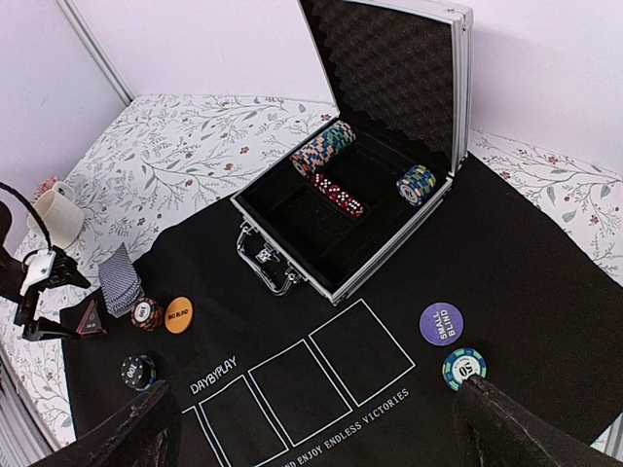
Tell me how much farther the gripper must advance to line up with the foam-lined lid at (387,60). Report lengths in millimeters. Approx. 296 millimeters.
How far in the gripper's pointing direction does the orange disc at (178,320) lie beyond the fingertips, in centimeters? 23.9 centimeters in the pointing direction.
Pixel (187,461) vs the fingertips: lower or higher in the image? Pixel (187,461) is lower in the image.
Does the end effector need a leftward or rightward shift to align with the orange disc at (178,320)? Looks like left.
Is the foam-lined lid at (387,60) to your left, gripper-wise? No
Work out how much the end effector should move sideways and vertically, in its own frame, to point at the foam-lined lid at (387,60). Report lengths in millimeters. You'd move 78 millimeters right and 117 millimeters up.
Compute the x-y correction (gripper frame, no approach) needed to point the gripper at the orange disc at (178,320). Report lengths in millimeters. Go 169 millimeters left and 177 millimeters down.
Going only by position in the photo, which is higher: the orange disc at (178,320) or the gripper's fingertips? In the photo, the orange disc at (178,320) appears higher than the gripper's fingertips.
